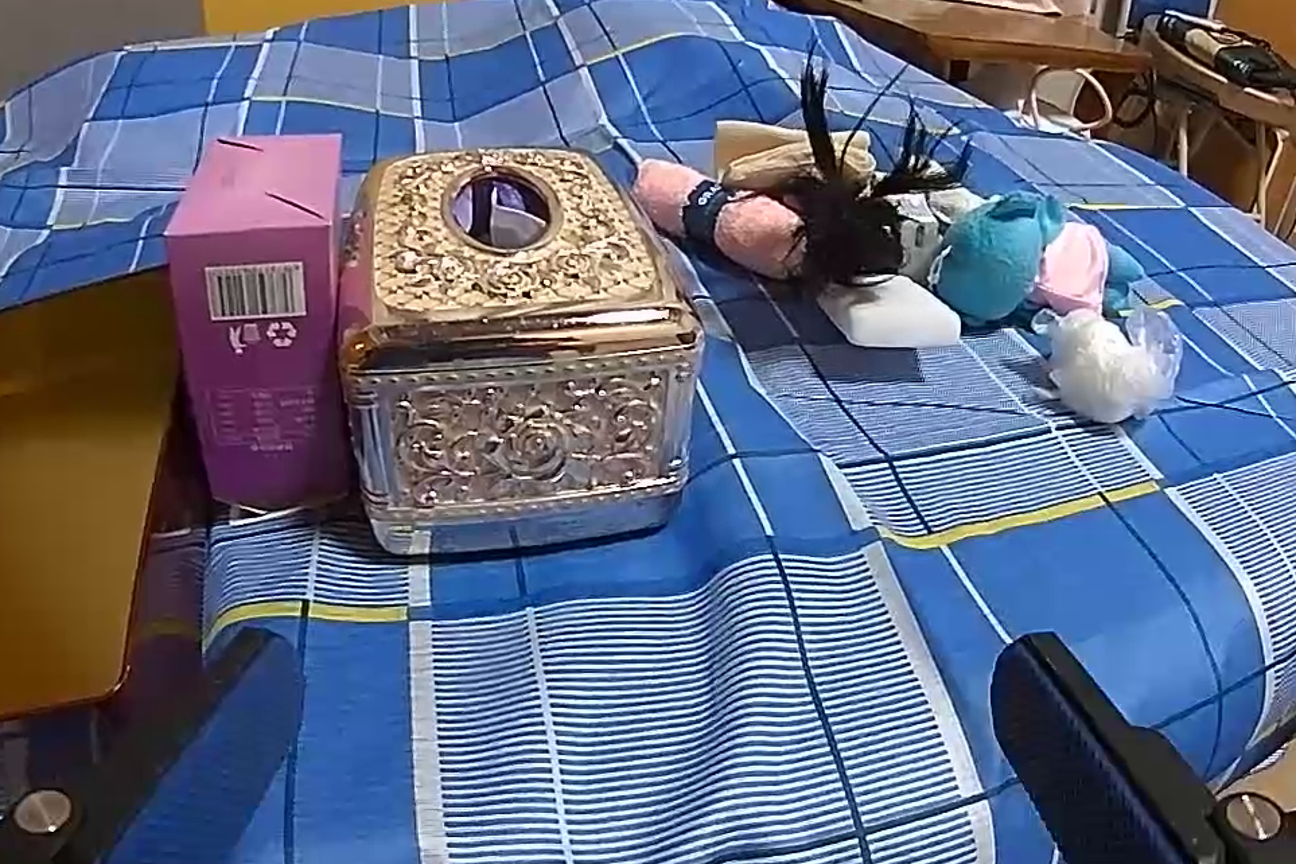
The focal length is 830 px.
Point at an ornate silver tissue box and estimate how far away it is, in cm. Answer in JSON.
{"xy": [517, 350], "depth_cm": 25.7}
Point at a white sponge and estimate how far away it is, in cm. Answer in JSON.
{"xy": [894, 310], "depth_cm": 40.2}
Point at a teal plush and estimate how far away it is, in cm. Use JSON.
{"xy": [996, 257], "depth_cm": 42.8}
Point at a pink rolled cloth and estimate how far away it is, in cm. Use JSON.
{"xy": [722, 221], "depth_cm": 49.8}
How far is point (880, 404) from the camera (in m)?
0.400
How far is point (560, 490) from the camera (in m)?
0.292
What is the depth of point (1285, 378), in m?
0.428
